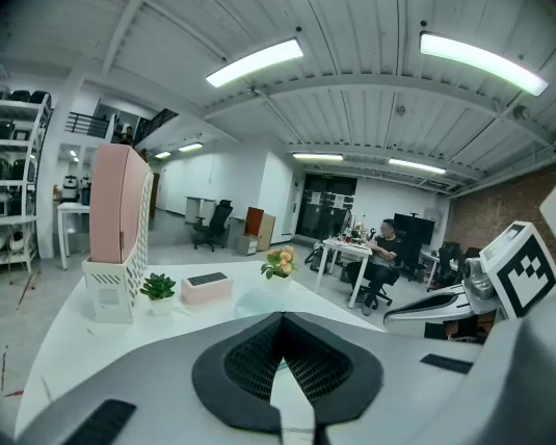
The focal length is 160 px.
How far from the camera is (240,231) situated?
3372 millimetres

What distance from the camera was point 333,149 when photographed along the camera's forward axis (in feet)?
11.493

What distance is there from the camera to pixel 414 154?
105.57 inches

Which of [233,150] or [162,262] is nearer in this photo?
[162,262]

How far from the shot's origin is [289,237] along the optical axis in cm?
498.1

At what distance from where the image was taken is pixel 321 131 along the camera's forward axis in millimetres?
3130

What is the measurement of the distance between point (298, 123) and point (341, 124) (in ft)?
2.815

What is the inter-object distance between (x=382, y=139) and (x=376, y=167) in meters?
1.095

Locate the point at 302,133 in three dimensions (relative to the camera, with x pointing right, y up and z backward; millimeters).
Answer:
(566, 2072, -3392)

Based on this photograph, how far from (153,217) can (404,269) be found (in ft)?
23.073

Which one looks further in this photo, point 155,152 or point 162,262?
point 155,152

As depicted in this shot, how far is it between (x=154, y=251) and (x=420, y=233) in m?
5.992

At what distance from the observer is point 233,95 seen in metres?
2.302

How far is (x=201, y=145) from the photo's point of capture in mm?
4054

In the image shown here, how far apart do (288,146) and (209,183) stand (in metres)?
2.372

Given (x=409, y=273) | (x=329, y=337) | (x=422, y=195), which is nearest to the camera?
(x=329, y=337)

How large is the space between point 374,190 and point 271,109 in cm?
358.9

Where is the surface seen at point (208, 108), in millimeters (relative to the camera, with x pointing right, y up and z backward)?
(-1394, 2314, -2682)

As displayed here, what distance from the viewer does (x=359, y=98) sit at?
185.4 cm

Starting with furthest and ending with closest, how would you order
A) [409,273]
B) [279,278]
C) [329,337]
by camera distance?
[409,273] → [279,278] → [329,337]

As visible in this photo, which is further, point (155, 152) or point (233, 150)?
point (155, 152)

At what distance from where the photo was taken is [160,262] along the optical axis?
191.7cm

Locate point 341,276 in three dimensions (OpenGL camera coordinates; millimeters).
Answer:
(1185, -990, -2690)
